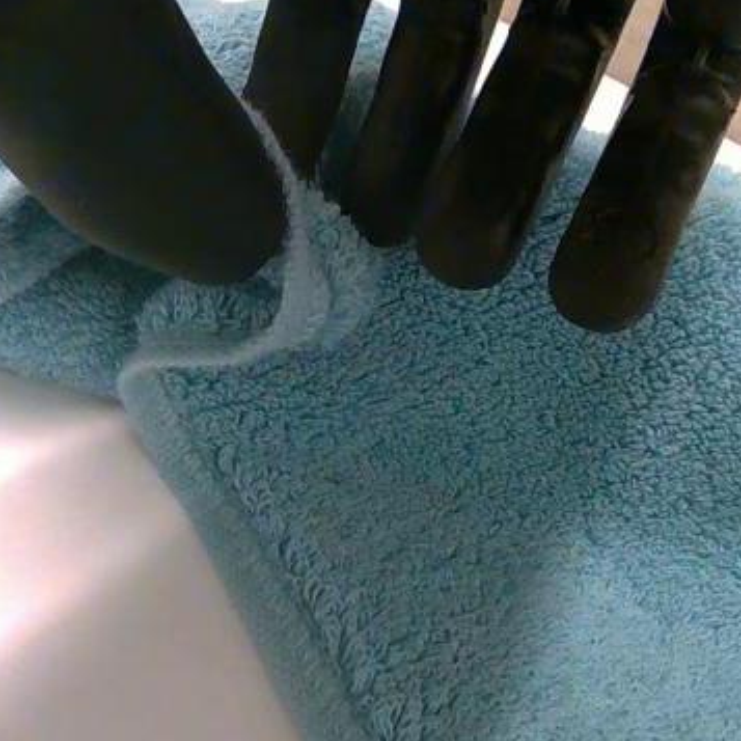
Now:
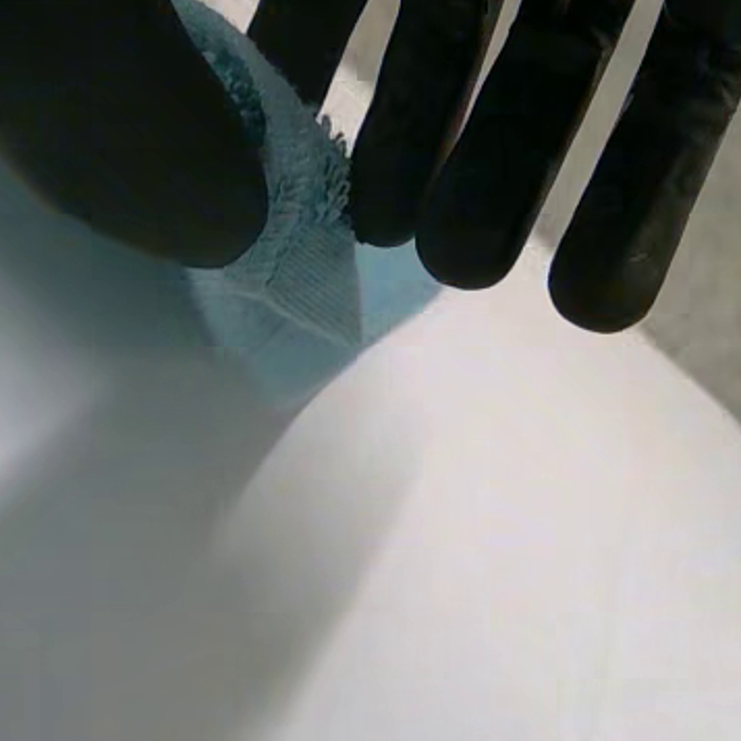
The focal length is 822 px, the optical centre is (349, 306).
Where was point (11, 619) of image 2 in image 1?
out of view
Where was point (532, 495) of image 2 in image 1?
out of view
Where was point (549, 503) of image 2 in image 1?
out of view
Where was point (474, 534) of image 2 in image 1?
out of view
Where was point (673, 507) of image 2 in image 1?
out of view
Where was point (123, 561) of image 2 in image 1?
out of view
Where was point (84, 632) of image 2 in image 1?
out of view
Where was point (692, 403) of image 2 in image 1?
out of view
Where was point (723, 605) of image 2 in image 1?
out of view
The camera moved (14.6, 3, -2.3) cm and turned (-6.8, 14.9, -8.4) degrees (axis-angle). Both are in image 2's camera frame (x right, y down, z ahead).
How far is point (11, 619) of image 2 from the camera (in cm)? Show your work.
In image 1: out of view, so can't triangulate
Depth by eye ≈ 20.5 cm
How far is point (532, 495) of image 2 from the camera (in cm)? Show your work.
In image 1: out of view, so can't triangulate
Depth by eye ≈ 38.8 cm
